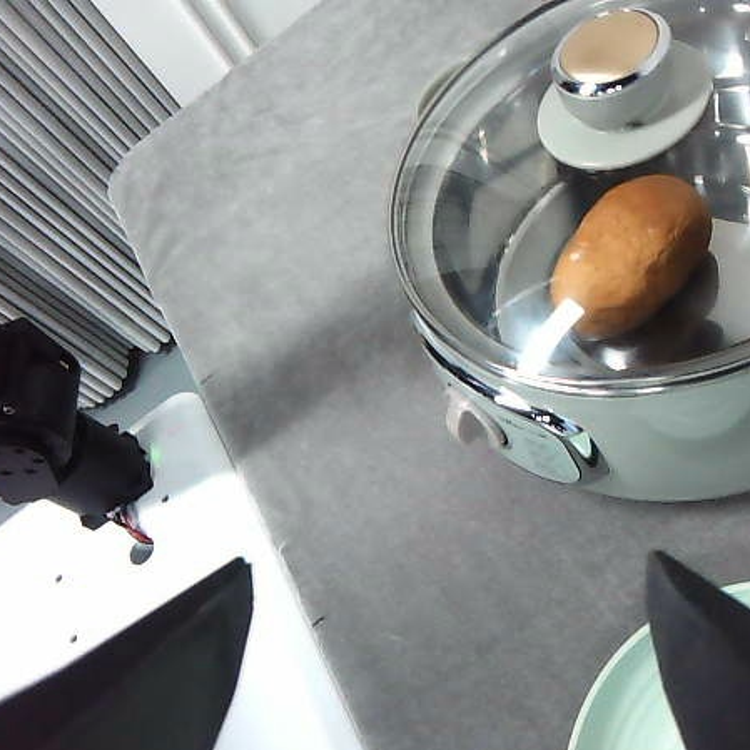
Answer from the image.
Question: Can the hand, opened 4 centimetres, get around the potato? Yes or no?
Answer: no

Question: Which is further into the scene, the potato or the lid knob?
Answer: the potato

